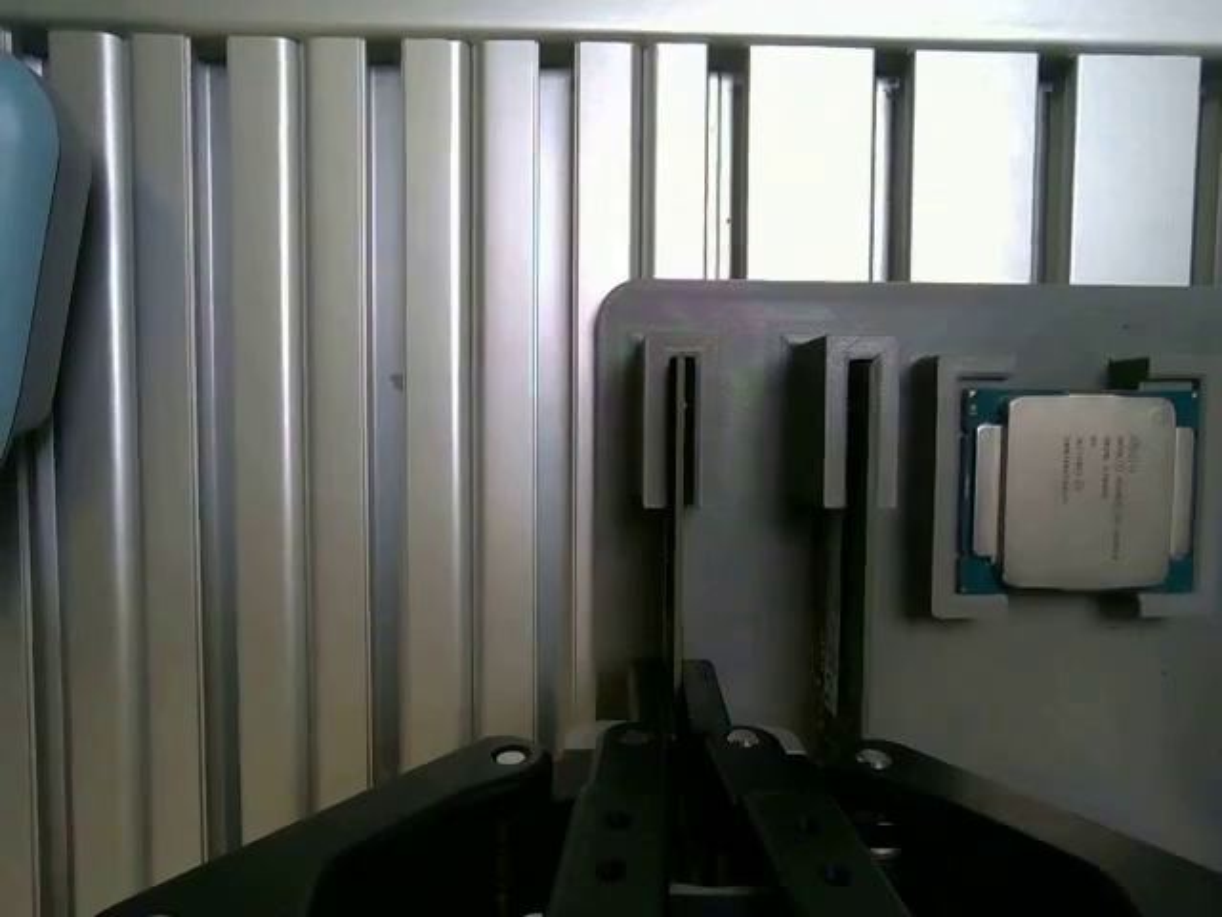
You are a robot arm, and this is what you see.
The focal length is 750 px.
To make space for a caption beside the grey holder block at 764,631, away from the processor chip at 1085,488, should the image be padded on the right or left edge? Left
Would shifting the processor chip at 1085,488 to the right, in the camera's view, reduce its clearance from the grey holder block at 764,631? No
